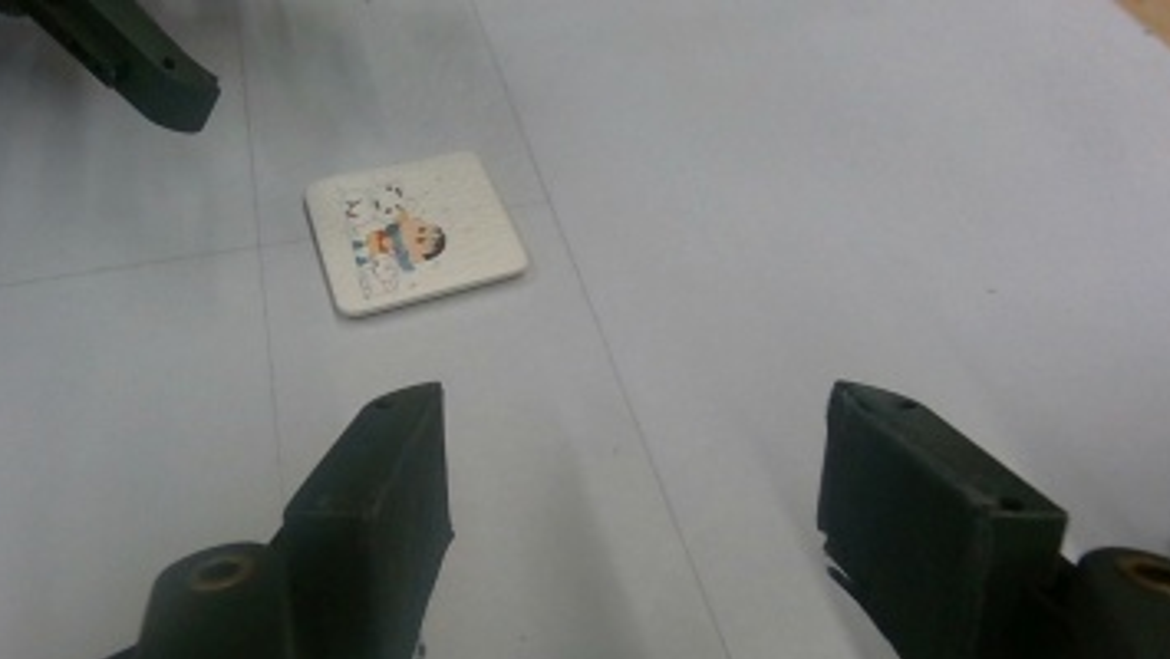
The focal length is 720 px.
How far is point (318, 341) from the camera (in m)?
0.202
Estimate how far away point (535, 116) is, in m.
0.259
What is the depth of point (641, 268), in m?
0.224
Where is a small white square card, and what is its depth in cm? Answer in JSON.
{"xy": [410, 222], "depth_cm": 22.0}
